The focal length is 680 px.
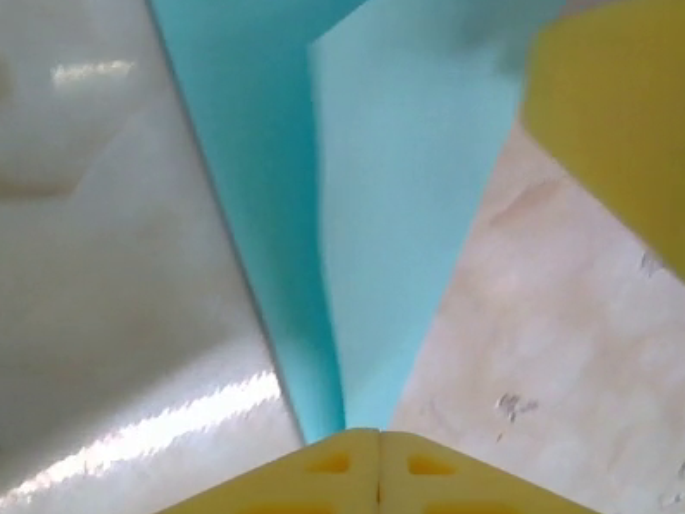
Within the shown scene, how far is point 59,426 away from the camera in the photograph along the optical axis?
10.4 cm

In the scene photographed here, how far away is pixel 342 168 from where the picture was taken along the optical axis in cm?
11.8

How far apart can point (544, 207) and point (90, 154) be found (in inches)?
3.61

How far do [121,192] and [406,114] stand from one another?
0.05 m

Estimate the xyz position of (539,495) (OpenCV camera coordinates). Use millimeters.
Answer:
(21, 25, 72)

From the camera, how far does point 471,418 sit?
14.7 cm

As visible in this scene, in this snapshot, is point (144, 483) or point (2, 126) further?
point (144, 483)

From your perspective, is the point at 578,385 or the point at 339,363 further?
the point at 578,385

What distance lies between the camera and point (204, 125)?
0.341ft

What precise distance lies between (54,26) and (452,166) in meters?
0.07

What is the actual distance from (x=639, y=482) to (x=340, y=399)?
10.5 cm

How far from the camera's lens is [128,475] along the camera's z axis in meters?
0.11

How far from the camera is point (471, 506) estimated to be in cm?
7.1

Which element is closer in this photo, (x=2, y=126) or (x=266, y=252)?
(x=2, y=126)

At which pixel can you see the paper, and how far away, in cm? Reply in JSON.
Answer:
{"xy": [387, 126], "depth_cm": 12.1}

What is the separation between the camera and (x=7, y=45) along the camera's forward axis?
8.9cm

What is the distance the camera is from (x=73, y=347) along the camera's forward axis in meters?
0.10

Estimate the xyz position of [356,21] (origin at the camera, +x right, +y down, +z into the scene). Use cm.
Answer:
(0.2, -4.0, 11.3)
